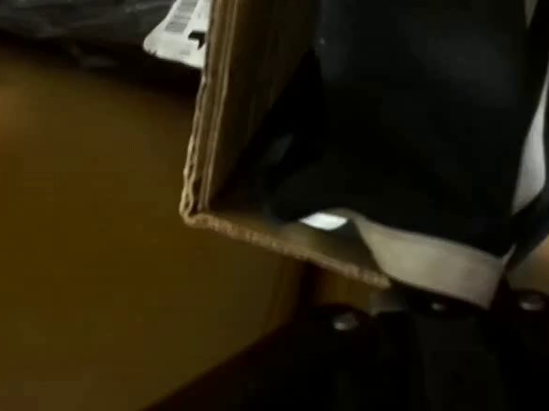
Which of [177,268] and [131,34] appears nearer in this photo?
[177,268]

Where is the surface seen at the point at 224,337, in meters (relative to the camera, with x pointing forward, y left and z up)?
(0.249, 0.018, -0.048)

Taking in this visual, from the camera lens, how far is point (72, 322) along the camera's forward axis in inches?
9.33

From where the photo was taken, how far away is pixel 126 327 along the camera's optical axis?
0.241 meters

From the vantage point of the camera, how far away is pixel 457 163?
0.131 metres

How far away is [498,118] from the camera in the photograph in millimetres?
126

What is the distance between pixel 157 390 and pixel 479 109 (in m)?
0.147

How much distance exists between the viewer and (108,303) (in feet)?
0.811

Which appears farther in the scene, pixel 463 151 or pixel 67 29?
pixel 67 29

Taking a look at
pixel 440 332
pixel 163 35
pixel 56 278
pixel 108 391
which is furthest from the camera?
pixel 163 35

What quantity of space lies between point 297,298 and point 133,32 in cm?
17.9

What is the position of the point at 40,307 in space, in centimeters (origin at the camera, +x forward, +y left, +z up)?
(23.8, 7.8, -3.5)

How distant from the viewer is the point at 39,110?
327 millimetres

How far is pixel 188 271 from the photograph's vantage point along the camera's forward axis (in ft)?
0.883

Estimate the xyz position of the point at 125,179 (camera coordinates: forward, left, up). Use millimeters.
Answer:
(303, 64, 11)

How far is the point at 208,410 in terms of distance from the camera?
0.098m

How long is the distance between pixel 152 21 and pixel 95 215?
13.2 centimetres

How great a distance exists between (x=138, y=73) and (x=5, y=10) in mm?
72

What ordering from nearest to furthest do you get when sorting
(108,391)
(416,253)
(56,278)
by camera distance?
(416,253), (108,391), (56,278)

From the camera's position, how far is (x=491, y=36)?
0.399 ft

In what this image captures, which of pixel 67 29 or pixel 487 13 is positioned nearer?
pixel 487 13

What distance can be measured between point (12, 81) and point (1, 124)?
0.039m

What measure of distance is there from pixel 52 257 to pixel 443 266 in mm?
168
